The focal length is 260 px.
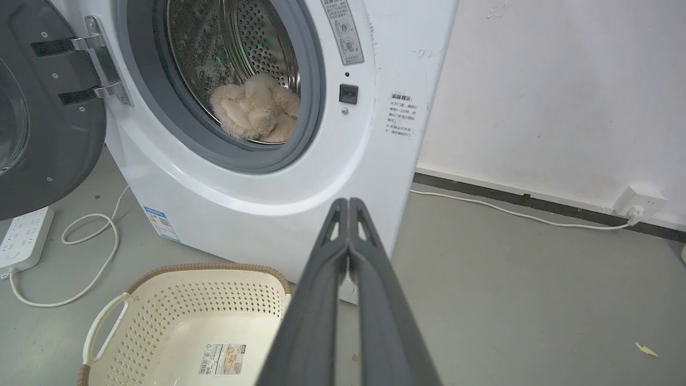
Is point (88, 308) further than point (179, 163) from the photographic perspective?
Yes

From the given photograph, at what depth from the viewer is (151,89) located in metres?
0.432

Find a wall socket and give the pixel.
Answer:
[640, 200]

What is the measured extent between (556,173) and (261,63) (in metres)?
0.920

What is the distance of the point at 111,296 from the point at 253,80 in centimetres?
60.9

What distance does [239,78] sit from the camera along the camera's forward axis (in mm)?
578

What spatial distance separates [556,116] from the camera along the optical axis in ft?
2.310

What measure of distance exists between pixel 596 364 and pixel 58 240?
1.393 meters

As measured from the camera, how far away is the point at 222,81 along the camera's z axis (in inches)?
21.57

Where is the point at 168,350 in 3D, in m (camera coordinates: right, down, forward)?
(-0.349, 0.326, 0.517)

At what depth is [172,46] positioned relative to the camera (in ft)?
1.509

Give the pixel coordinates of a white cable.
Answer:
(509, 211)

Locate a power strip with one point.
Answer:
(24, 236)

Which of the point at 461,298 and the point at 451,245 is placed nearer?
the point at 461,298

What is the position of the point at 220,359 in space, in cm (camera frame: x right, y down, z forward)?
(-23.8, 33.5, 50.7)

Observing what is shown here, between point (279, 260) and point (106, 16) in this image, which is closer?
point (106, 16)

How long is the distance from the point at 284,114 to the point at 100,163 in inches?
37.74

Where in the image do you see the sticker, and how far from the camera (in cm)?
[225,358], 50.9 cm

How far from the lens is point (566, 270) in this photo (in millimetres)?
699

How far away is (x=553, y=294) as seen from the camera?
0.643 m

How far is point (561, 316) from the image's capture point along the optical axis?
60.0 cm
